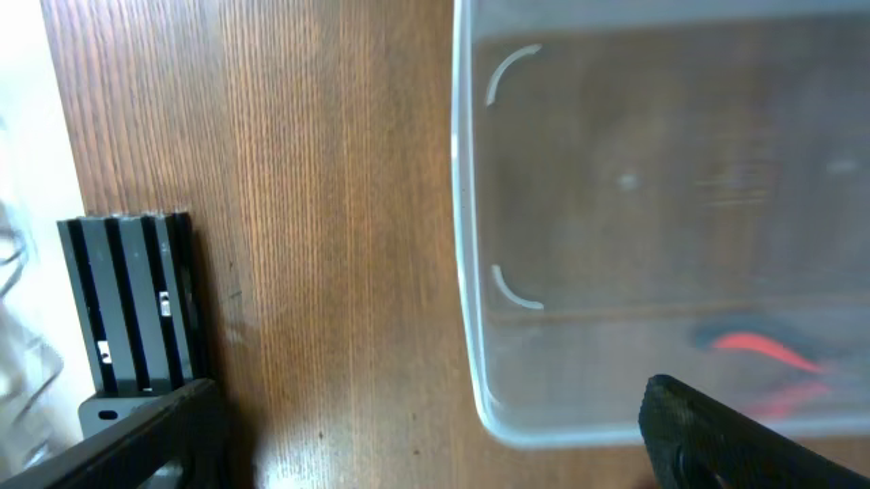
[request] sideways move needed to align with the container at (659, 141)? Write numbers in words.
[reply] Thirteen centimetres to the right
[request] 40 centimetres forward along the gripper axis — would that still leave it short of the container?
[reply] No
